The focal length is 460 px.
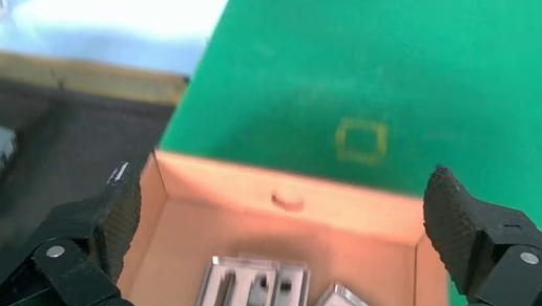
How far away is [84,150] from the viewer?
0.420 m

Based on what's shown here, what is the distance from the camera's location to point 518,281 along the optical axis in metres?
0.101

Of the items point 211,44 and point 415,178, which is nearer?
point 415,178

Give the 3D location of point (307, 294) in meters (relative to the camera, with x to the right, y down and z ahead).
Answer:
(0.022, 0.088, 0.282)

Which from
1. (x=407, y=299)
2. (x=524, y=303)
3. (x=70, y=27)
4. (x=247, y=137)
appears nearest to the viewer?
(x=524, y=303)

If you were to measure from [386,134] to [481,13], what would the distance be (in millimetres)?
199

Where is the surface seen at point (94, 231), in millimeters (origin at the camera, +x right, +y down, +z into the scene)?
(-47, 21, 121)

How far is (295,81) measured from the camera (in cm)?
39.5

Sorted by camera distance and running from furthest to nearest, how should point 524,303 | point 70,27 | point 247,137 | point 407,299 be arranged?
point 70,27 → point 247,137 → point 407,299 → point 524,303

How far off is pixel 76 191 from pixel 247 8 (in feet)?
0.788

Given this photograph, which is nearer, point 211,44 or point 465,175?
point 465,175

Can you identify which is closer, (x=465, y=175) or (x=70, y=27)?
(x=465, y=175)

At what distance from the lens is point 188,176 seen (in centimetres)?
30.0

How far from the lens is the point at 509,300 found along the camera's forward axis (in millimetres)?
95

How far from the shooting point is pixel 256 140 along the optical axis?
0.355 metres

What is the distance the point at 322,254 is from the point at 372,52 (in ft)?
0.676

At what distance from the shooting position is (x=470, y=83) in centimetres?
39.7

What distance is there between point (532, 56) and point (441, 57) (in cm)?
8.4

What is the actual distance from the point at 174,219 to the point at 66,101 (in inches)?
8.87

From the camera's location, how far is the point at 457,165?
343 millimetres

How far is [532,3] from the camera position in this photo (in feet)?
1.537

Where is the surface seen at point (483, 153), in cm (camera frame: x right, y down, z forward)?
(16.2, 0.0, 35.0)

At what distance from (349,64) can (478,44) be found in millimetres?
127
